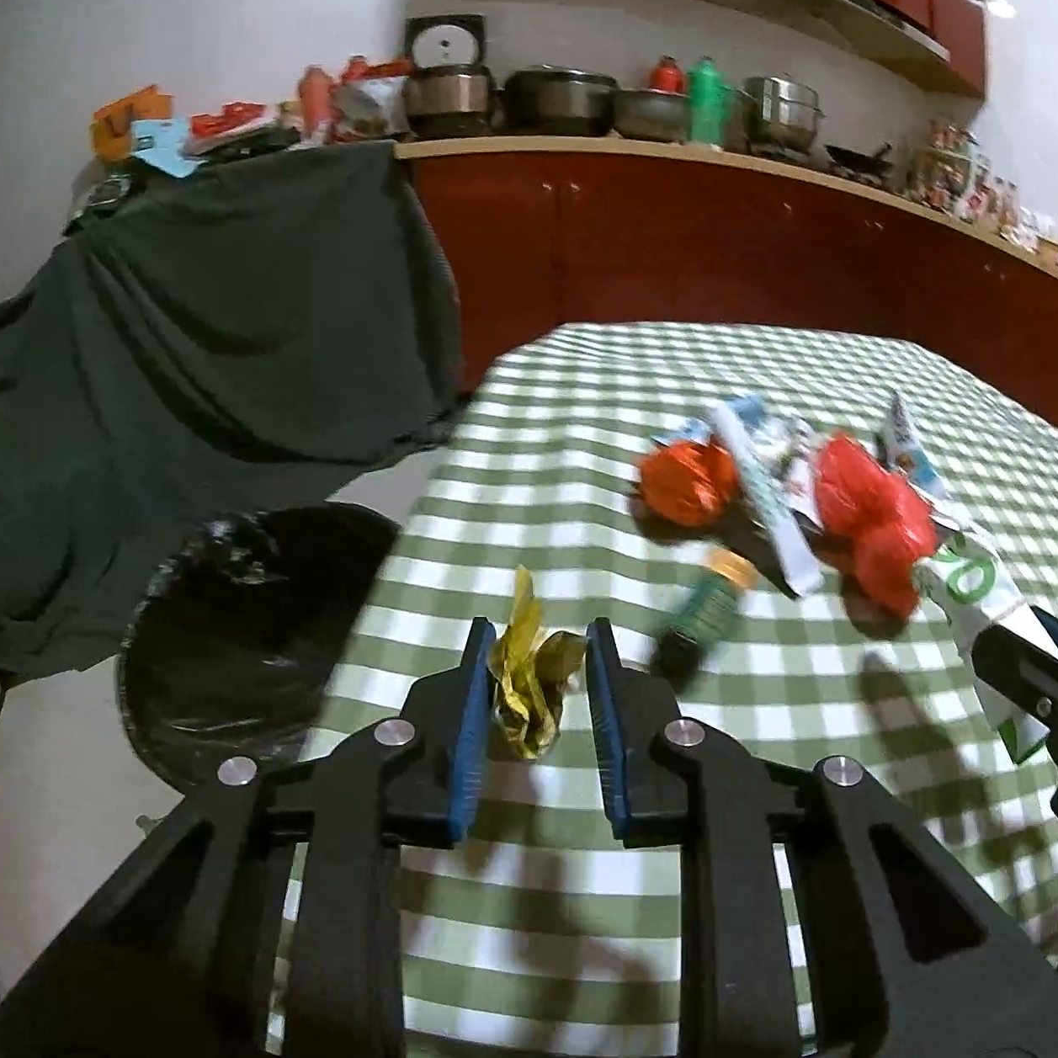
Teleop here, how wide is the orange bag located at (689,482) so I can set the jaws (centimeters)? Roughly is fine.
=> approximately 5 cm
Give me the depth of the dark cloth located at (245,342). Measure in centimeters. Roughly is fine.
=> approximately 110 cm
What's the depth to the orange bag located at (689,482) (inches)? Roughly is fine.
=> approximately 9 in
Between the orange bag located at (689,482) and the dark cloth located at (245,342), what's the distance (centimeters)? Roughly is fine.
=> approximately 125 cm
